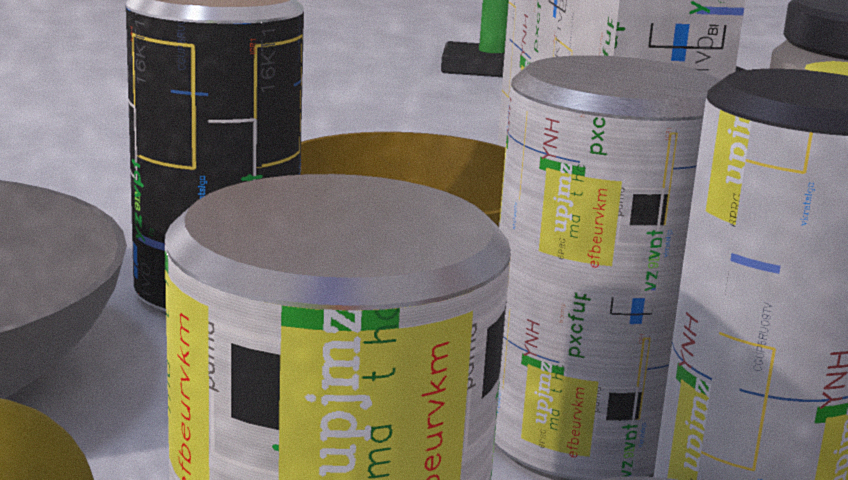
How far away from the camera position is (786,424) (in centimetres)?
30.4

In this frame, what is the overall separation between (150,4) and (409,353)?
0.246 metres

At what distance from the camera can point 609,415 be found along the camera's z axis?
362mm

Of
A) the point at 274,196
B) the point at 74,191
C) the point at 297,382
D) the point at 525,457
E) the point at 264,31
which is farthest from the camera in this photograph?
the point at 74,191

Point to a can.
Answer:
[594, 258]

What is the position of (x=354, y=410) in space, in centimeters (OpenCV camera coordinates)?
(-1.4, 3.3, 23.7)

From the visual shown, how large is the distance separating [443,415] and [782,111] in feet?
0.359

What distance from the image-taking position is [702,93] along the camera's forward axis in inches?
13.53

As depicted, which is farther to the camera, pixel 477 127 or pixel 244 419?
pixel 477 127

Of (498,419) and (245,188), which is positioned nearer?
(245,188)

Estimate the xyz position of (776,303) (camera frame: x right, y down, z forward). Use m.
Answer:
(0.085, 0.015, 0.294)

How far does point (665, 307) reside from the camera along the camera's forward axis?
1.159ft

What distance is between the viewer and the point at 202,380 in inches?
9.64

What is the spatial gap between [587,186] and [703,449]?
7.8cm

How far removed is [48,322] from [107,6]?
31.47 inches

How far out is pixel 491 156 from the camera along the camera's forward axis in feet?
1.998

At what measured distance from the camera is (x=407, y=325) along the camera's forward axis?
0.234 m

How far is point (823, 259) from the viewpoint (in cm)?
28.9
